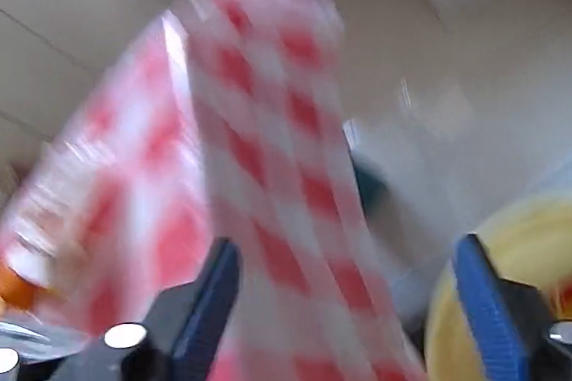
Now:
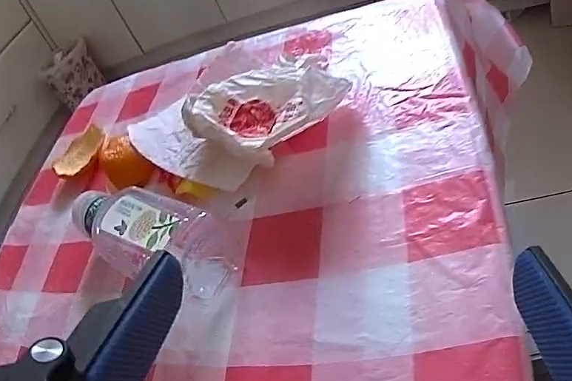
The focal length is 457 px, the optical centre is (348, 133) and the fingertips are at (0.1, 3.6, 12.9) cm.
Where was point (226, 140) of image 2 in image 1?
[45, 249]
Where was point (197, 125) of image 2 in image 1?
[26, 246]
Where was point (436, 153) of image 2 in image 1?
[174, 195]
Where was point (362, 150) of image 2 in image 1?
[135, 212]
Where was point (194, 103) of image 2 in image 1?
[23, 228]
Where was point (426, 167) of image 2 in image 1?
[169, 212]
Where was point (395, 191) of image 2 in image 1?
[153, 242]
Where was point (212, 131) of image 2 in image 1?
[34, 247]
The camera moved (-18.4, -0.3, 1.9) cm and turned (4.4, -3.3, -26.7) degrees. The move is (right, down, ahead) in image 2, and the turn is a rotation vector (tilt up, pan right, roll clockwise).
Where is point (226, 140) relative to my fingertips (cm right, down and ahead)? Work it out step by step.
In image 1: (45, 249)
Lens distortion: too large to triangulate
Depth ≈ 32.2 cm
Right of the camera ≈ -8.9 cm
Down from the camera ≈ 0.4 cm
From the fingertips = (right, down, depth) - fingertips = (-8.9, 0.4, 32.2) - (0.1, 3.6, 12.9) = (-9.0, -3.2, 19.3) cm
Would closing now pinch that exact spot? no
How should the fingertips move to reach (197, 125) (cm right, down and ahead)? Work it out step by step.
In image 1: (26, 246)
Lens distortion: too large to triangulate
Depth ≈ 33.2 cm
Right of the camera ≈ -11.4 cm
Down from the camera ≈ -0.6 cm
From the fingertips = (right, down, depth) - fingertips = (-11.4, -0.6, 33.2) - (0.1, 3.6, 12.9) = (-11.5, -4.2, 20.3) cm
Would closing now pinch that exact spot? no
